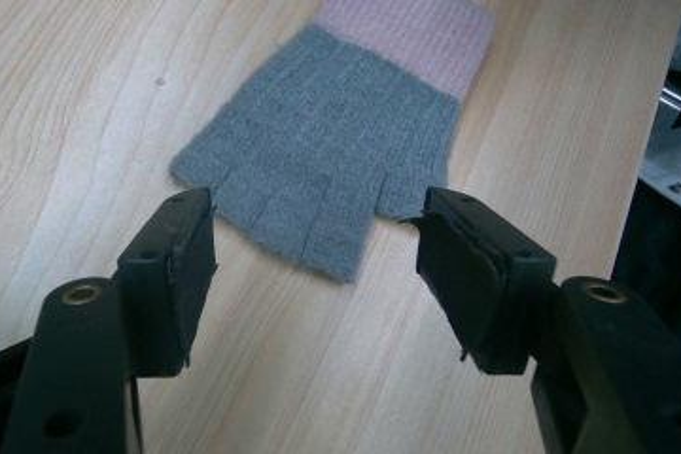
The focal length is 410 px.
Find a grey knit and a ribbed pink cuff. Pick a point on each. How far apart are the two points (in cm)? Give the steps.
Grey knit: at (320, 150), depth ≈ 19.2 cm
Ribbed pink cuff: at (428, 34), depth ≈ 21.6 cm
Difference across the image ≈ 8.8 cm
Depth difference = 21.6 − 19.2 = 2.4 cm
Total distance = √(difference across the image² + depth difference²) = √(8.8² + 2.4²) = 9.1 cm
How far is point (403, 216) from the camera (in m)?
0.19
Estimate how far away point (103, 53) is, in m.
0.19
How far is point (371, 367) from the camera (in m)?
0.17
